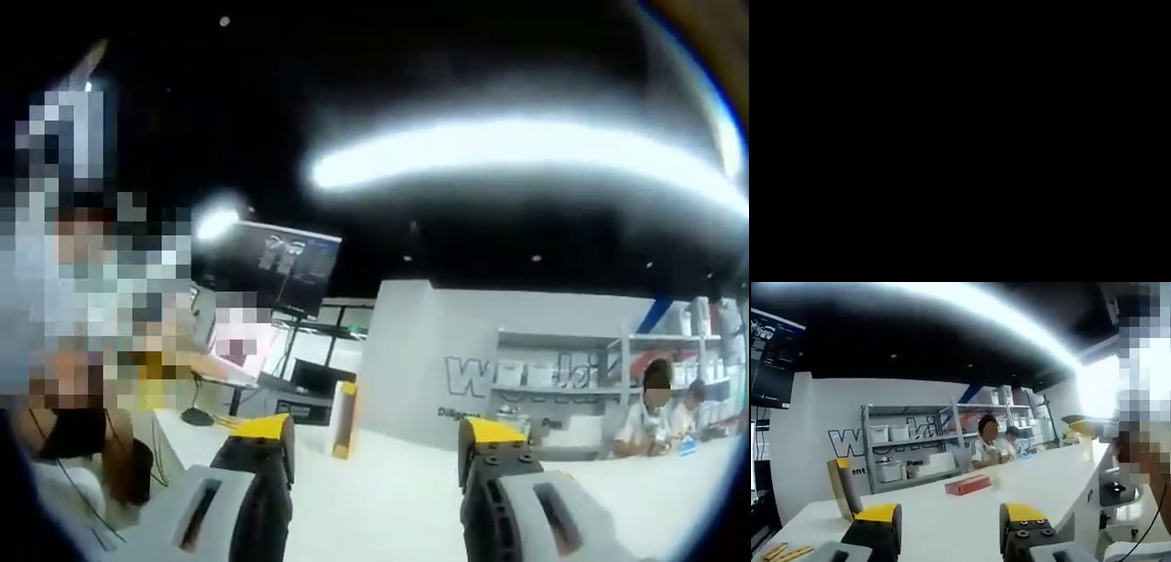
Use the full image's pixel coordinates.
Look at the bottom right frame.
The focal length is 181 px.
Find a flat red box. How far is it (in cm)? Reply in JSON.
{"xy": [967, 485], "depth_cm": 84.3}
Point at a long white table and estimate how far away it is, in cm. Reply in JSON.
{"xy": [944, 544], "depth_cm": 33.9}
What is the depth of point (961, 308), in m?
2.234
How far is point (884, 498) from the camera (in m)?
1.007
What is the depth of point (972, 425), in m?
3.682
